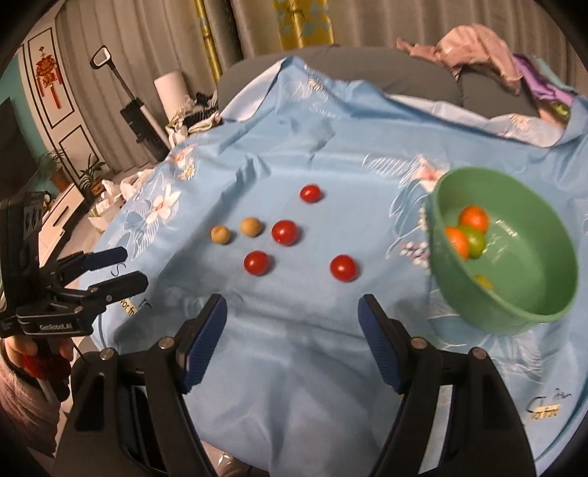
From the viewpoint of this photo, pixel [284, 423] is 5 in away.
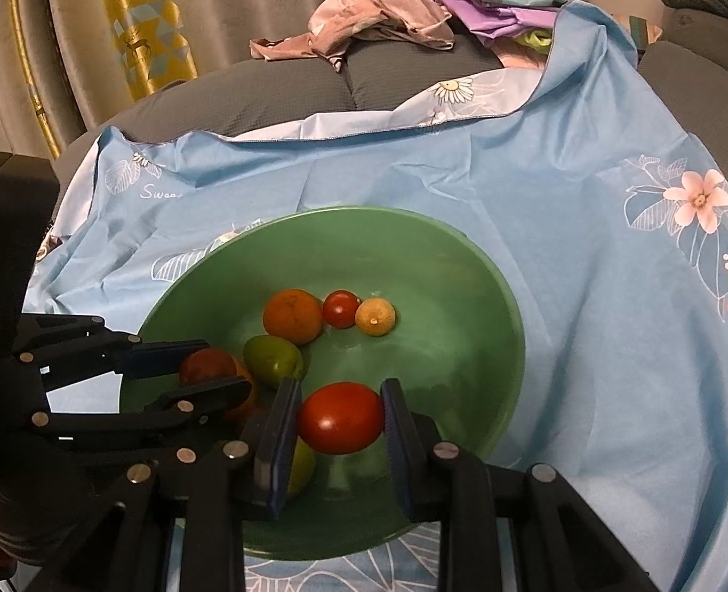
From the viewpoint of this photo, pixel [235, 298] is 9 in away.
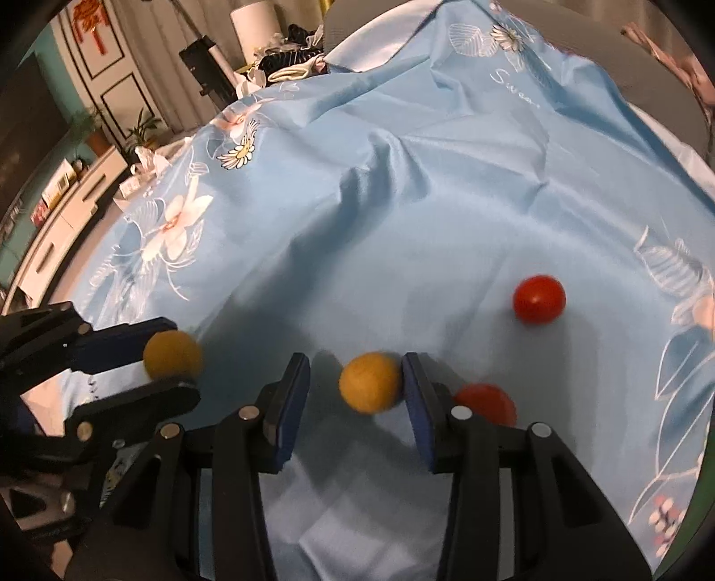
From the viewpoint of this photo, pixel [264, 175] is 8 in away.
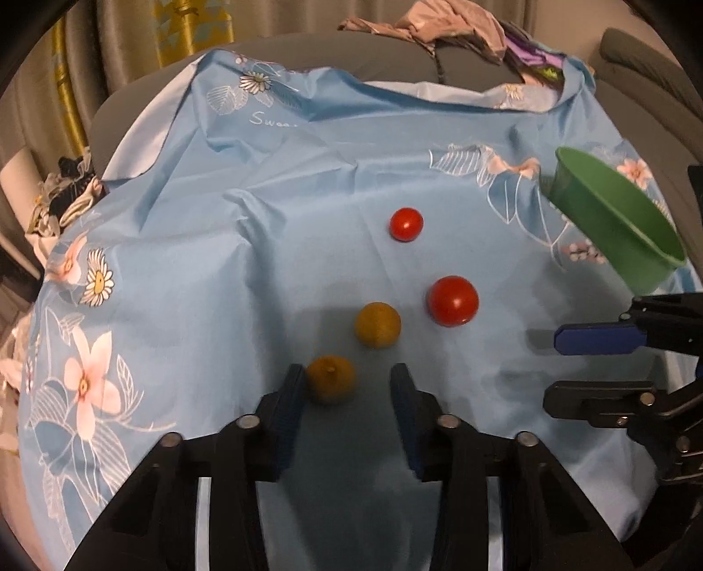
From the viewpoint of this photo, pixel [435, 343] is 6 in away.
